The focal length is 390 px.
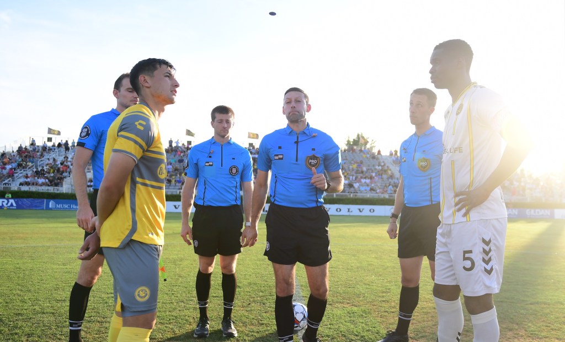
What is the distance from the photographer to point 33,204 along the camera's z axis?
26750 mm

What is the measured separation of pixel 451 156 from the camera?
9.90 ft

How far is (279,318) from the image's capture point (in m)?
3.85

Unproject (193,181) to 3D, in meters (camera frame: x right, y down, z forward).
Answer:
(-1.20, 0.14, 5.25)

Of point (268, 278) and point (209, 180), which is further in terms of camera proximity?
point (268, 278)

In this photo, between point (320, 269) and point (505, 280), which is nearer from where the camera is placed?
point (320, 269)

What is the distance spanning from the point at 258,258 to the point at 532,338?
6.01m

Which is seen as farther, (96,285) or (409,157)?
(96,285)

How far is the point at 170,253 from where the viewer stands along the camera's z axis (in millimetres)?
9789

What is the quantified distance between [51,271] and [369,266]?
21.1 feet

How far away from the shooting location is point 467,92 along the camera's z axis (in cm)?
299

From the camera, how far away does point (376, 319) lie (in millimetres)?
4965

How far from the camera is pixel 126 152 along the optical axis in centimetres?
238

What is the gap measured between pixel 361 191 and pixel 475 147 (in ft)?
107

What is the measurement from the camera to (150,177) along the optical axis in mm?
2590

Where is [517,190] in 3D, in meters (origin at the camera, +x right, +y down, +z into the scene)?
(21.06, 1.73, 34.94)

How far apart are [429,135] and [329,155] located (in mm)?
1311

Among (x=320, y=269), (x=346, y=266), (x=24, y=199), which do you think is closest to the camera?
(x=320, y=269)

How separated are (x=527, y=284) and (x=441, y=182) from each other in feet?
18.0

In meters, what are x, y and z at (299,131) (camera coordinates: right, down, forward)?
(0.19, -0.44, 4.28)

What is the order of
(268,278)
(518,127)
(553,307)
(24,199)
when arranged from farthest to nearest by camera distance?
(24,199) → (268,278) → (553,307) → (518,127)

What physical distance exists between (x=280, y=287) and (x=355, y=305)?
82.4 inches

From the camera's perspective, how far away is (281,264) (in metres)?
3.96
